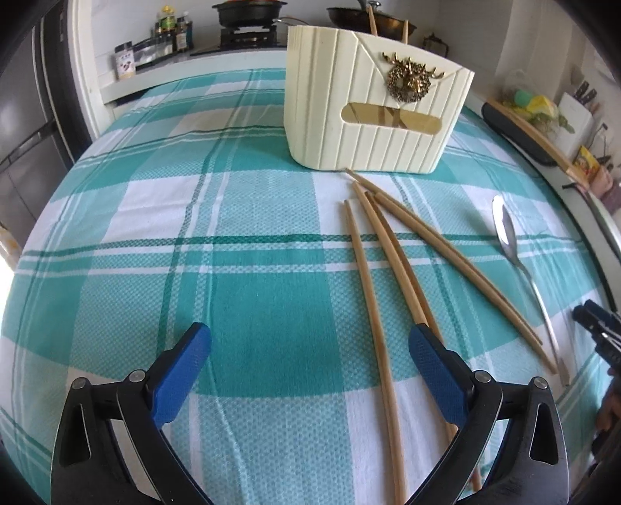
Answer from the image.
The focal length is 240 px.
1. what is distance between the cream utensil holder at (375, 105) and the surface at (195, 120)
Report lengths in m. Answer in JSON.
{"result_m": 0.243}
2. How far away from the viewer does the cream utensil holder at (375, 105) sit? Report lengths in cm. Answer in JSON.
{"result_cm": 15.4}
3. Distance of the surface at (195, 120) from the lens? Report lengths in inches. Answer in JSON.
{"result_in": 10.3}
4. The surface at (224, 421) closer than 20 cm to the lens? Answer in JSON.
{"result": true}
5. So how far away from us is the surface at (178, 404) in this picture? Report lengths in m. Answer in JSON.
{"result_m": 0.070}
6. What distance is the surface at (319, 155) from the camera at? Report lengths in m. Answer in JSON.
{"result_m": 0.191}
